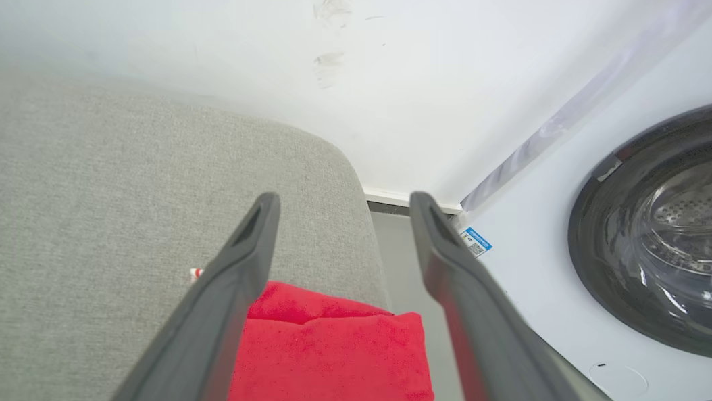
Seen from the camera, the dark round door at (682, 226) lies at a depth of 0.544 m.
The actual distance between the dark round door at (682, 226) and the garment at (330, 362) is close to 0.635 m.
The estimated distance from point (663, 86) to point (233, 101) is 0.676 m.
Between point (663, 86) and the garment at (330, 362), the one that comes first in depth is the garment at (330, 362).
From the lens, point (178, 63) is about 0.497 m away.
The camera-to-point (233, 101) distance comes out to 0.564 m.
